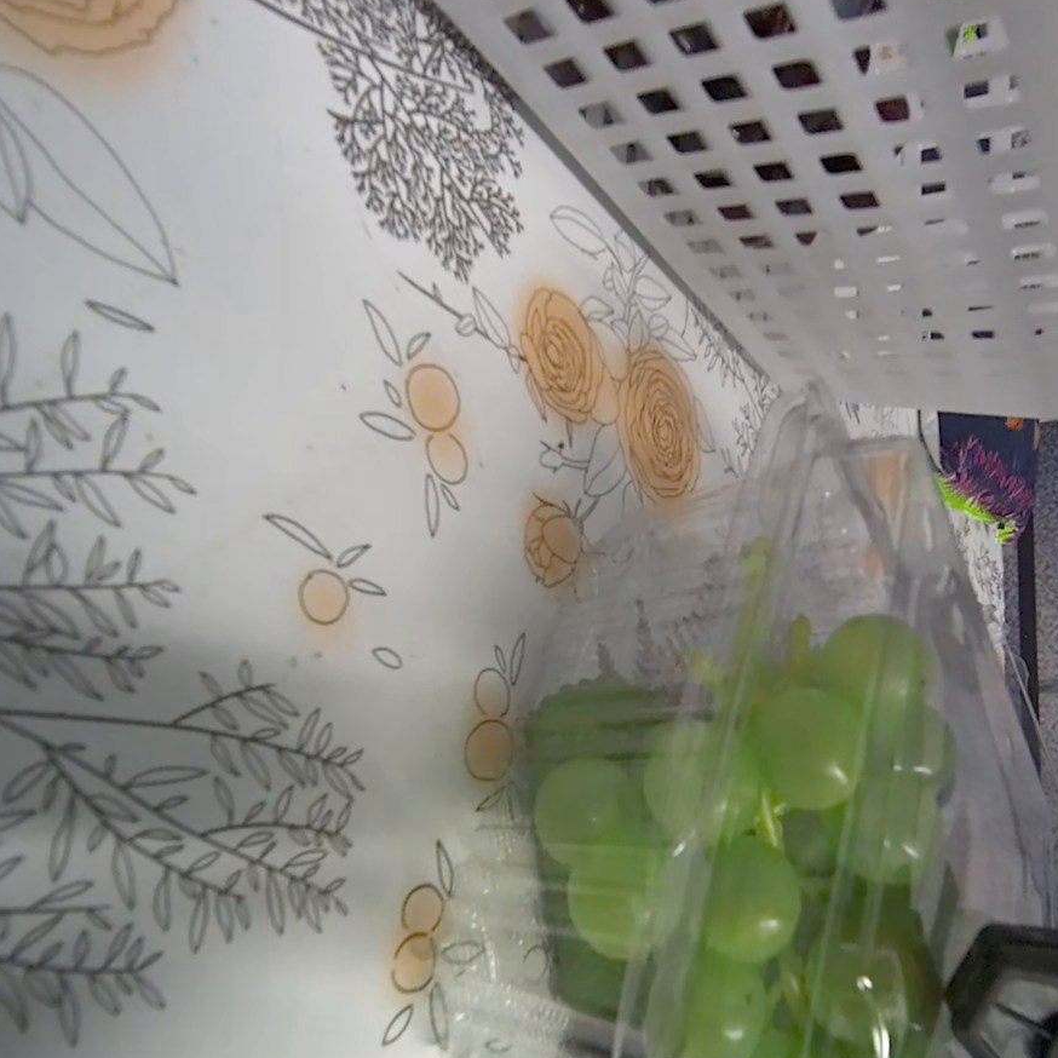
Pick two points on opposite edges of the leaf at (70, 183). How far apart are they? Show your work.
Actual size ≈ 1.3 cm
Edges: (34, 211), (113, 151)
Size in the image = √((113 − 34)² + (211 − 151)²) = 99 px
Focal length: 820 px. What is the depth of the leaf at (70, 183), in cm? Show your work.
Distance from the camera = focal length × actual size / size in the image = 820 × 1.3 / 99 = 10.8 cm
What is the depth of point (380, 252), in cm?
13.9
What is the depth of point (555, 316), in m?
0.18
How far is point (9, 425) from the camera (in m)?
0.09
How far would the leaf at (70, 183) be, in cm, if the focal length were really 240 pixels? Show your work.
Distance from the camera = focal length × actual size / size in the image = 240 × 1.3 / 99 = 3.2 cm
